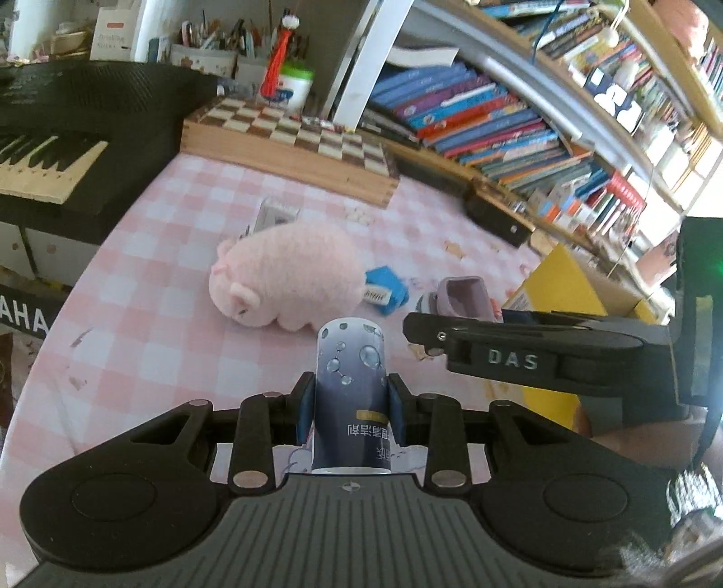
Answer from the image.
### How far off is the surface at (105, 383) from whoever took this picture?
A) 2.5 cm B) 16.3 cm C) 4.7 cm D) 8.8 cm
B) 16.3 cm

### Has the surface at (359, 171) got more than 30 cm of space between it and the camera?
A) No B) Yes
B) Yes

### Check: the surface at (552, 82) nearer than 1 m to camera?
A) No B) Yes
B) Yes

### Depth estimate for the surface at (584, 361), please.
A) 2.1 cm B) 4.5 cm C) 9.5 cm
C) 9.5 cm

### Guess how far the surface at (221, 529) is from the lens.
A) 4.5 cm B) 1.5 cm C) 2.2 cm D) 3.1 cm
A) 4.5 cm

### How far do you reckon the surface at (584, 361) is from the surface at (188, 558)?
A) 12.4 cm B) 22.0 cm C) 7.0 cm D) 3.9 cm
A) 12.4 cm

